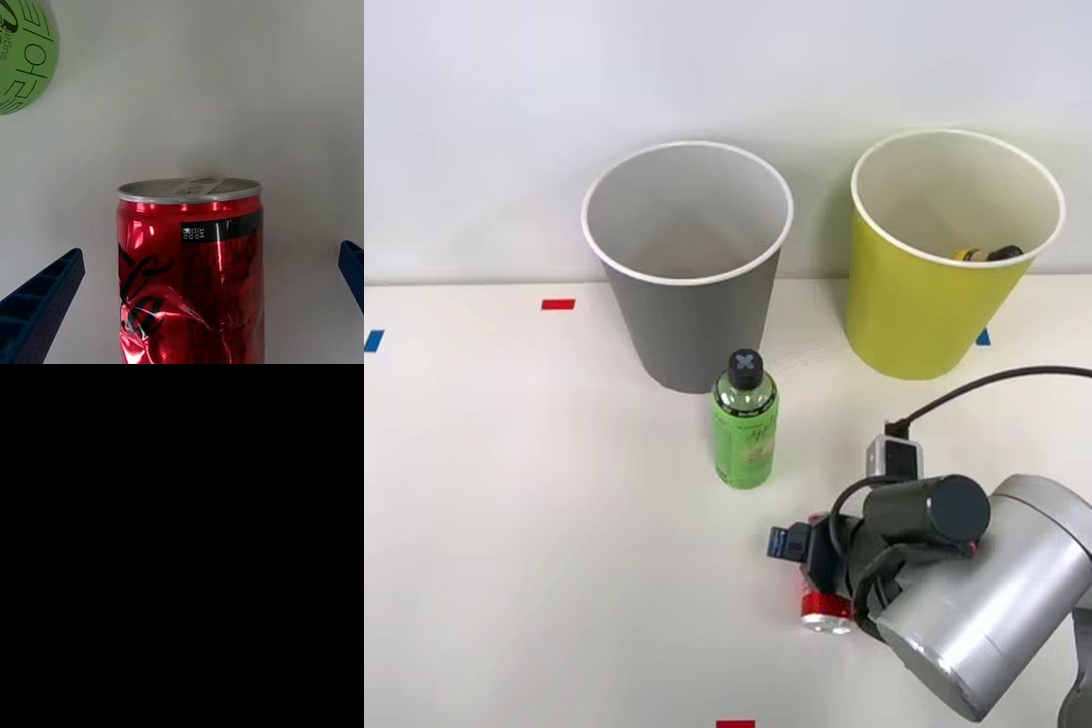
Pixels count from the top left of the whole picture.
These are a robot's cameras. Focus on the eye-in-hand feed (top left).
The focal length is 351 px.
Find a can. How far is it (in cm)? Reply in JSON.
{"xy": [191, 304], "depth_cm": 10.4}
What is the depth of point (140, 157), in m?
0.160
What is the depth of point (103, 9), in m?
0.161
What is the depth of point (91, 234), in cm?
16.6
